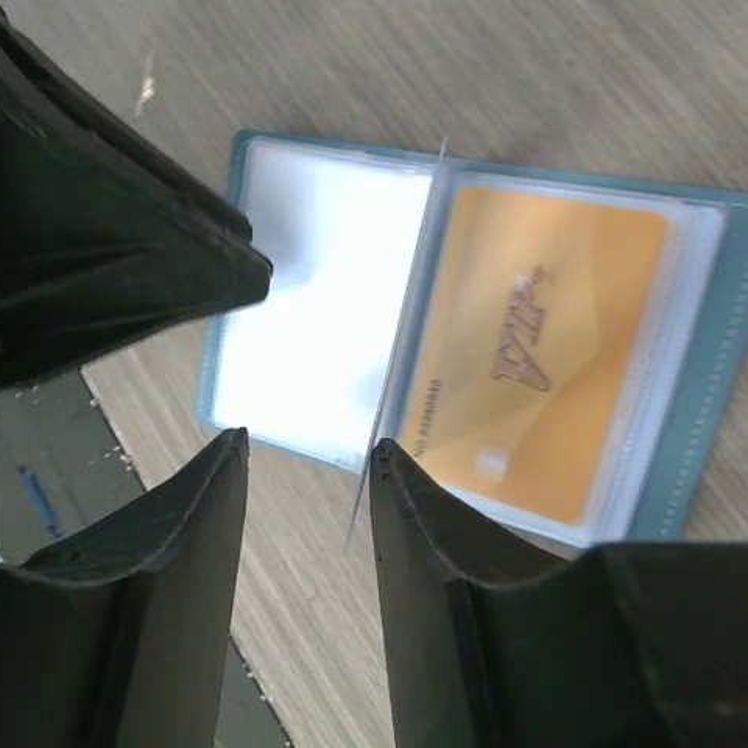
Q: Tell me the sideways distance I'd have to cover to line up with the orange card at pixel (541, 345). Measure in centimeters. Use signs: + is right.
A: +6.3
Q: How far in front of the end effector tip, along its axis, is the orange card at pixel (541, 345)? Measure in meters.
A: 0.030
